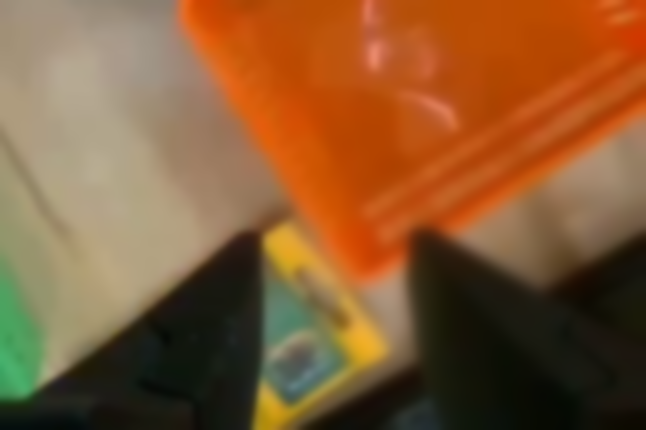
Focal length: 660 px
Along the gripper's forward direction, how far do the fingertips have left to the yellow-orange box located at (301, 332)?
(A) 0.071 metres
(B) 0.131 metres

(B)

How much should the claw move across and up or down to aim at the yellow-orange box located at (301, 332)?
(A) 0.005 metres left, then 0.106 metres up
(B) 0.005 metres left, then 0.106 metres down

(B)

